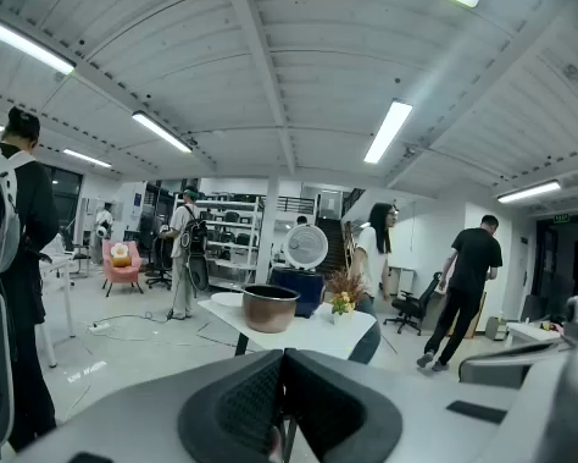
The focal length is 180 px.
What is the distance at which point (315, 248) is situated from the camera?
1092mm

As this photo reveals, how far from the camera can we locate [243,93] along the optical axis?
6.704 ft

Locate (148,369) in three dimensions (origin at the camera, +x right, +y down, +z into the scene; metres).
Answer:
(-1.106, 1.040, 0.960)

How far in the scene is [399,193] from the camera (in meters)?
3.840

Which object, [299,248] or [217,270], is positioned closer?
[299,248]

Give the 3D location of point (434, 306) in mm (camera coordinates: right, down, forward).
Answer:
(2635, 1233, 2654)

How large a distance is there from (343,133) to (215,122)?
1967 millimetres

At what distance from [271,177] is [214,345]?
342.3 centimetres

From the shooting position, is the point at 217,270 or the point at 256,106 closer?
the point at 256,106

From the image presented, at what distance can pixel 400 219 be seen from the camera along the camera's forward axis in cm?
523.6

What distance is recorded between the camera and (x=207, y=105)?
225.0 centimetres

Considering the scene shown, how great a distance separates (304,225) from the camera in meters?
1.130

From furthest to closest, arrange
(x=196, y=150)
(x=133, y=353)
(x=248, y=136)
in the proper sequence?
(x=196, y=150) > (x=248, y=136) > (x=133, y=353)

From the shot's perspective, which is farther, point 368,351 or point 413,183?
point 413,183

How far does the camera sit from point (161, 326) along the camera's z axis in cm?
165.2

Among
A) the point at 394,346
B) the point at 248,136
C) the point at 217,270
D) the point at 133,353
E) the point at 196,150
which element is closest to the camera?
the point at 133,353

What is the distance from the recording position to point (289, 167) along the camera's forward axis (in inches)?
145.82

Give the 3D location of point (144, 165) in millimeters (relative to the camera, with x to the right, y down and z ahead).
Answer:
(-3737, -1866, 4042)

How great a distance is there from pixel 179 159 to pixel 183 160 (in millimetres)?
94

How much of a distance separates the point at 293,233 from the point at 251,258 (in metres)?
2.687

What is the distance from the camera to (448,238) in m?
3.047

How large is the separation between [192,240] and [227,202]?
1.838 metres

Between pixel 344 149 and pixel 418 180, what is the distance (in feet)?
5.703
